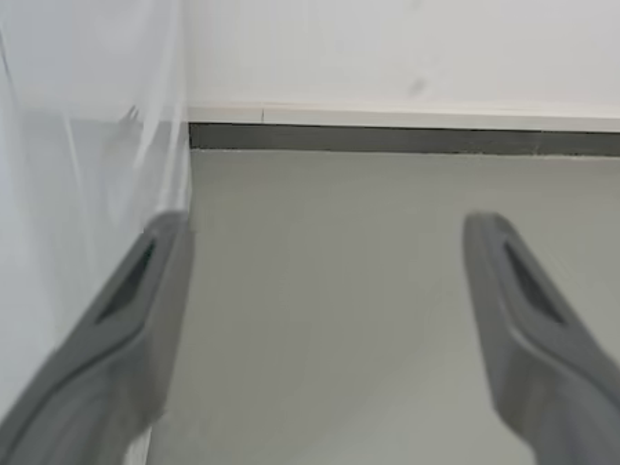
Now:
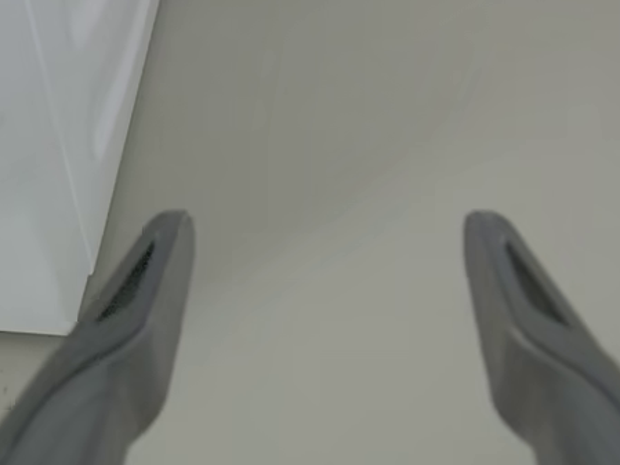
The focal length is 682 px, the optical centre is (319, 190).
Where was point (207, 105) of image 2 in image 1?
[225, 344]
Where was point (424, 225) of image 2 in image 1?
[417, 435]
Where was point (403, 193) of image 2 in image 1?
[397, 408]
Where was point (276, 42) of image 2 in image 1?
[279, 282]
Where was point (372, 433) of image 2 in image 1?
out of view
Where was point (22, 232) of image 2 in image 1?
out of view
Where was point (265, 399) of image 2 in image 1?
out of view
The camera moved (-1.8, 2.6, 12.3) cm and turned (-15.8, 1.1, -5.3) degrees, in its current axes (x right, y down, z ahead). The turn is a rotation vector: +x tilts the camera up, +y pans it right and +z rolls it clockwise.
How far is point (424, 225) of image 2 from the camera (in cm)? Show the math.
Same point in image 1: (417, 435)
Lens distortion: small
Corrected for the turn = (417, 435) rotated by (15.8, -1.1, 5.3) degrees = (385, 244)
Parallax in x = 385 − 424 = -39 px
Pixels from centre = 385 − 319 = 66 px
Depth = (focal length × move right − pixels from centre × move ahead) / parallax = (682 × (-1.8) − 66 × 12.3) / (-39) = (-1227.6 − 811.8) / (-39) = -2039.4 / (-39) = 52.3 cm
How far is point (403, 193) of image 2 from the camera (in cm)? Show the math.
Same point in image 1: (397, 408)
Lens distortion: small
Corrected for the turn = (397, 408) rotated by (15.8, -1.1, 5.3) degrees = (369, 218)
Parallax in x = 369 − 403 = -34 px
Pixels from centre = 369 − 319 = 50 px
Depth = (focal length × move right − pixels from centre × move ahead) / parallax = (682 × (-1.8) − 50 × 12.3) / (-34) = (-1227.6 − 615) / (-34) = -1842.6 / (-34) = 54.2 cm
